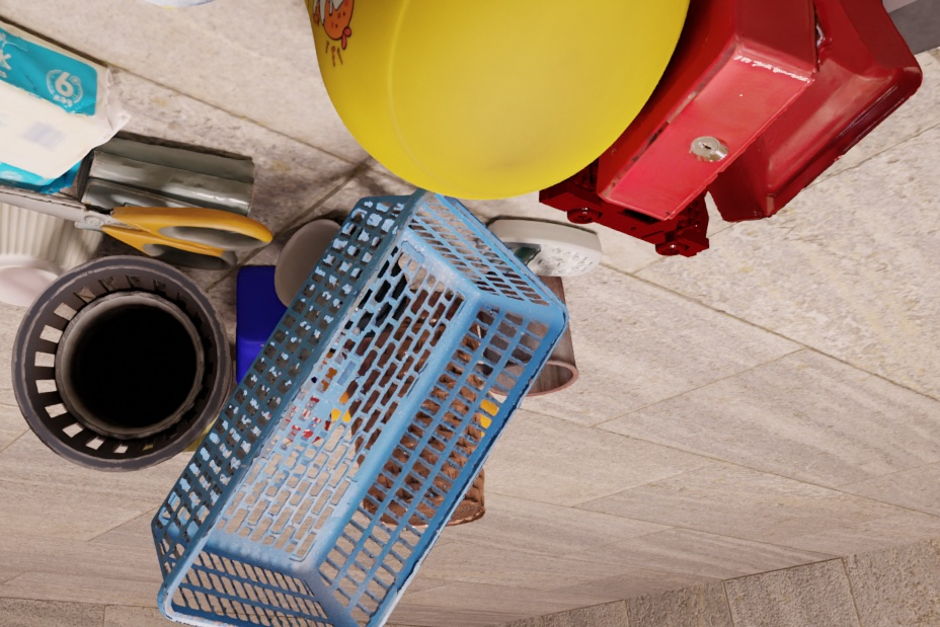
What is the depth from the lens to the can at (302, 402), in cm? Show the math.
Edge pixels: (315, 368), (315, 444)
Actual size across the view ≈ 7.2 cm
Apparent size = 444 - 368 = 76 px
Focal length ≈ 930 px
Depth = focal length · actual size / apparent size = 930 · 7.2 / 76 = 88.1 cm
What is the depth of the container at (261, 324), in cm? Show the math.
Edge pixels: (241, 268), (242, 379)
Actual size across the view ≈ 10.8 cm
Apparent size = √((242 - 241)² + (379 - 268)²) = 111 px
Depth = focal length · actual size / apparent size = 930 · 10.8 / 111 = 90.5 cm
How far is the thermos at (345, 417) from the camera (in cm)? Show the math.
Edge pixels: (338, 401), (498, 406)
Actual size across the view ≈ 19.1 cm
Apparent size = √((498 - 338)² + (406 - 401)²) = 160 px
Depth = focal length · actual size / apparent size = 930 · 19.1 / 160 = 111.0 cm
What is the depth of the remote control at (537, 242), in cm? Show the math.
Edge pixels: (487, 227), (600, 244)
Actual size across the view ≈ 10.4 cm
Apparent size = √((600 - 487)² + (244 - 227)²) = 114 px
Depth = focal length · actual size / apparent size = 930 · 10.4 / 114 = 84.8 cm
